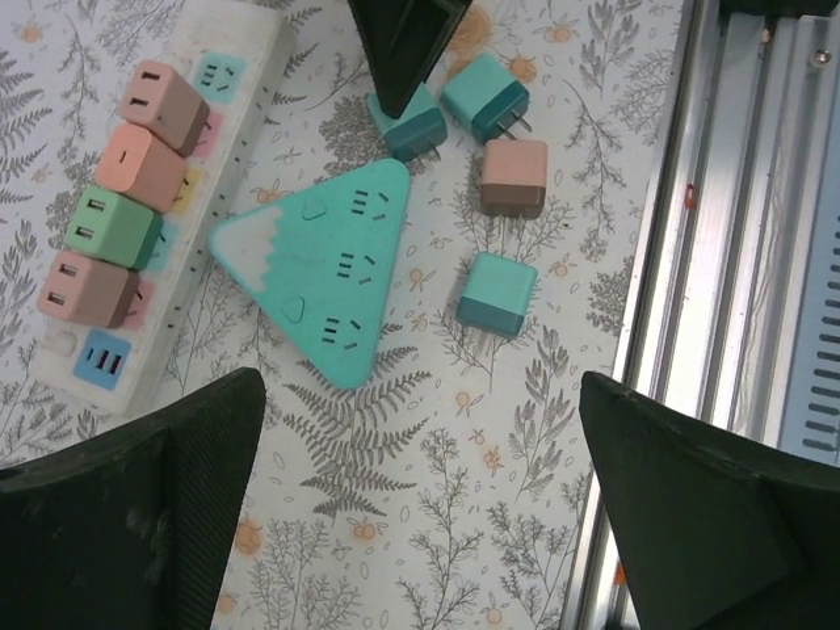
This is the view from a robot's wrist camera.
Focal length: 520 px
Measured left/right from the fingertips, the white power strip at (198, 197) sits 151 mm to the left.
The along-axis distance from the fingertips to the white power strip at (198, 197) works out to 202 mm.
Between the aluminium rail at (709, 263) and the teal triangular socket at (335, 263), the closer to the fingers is the teal triangular socket.
